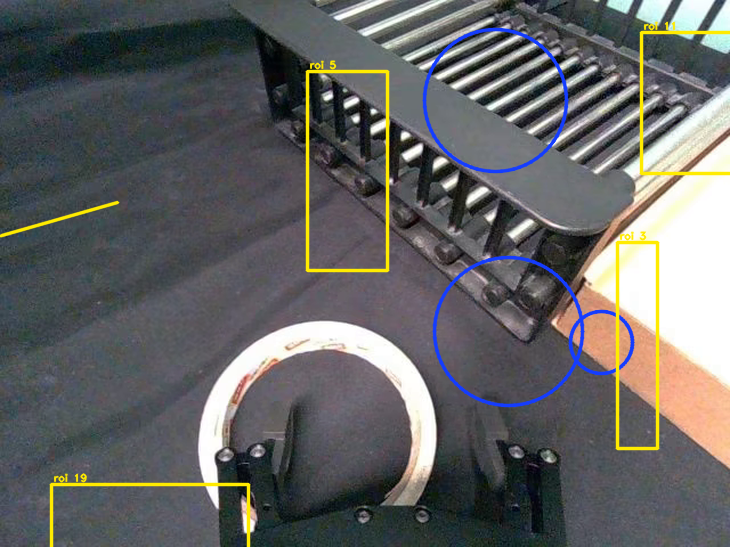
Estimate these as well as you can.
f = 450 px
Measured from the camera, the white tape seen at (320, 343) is 8.0 inches away.
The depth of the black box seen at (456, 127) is 6.4 inches.
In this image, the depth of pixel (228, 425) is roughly 7.2 inches.
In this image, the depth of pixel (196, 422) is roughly 7.4 inches.
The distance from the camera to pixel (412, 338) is 8.2 inches.
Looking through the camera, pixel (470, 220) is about 9.1 inches away.
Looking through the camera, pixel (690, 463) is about 6.9 inches away.
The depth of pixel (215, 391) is 7.3 inches.
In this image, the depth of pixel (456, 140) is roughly 6.2 inches.
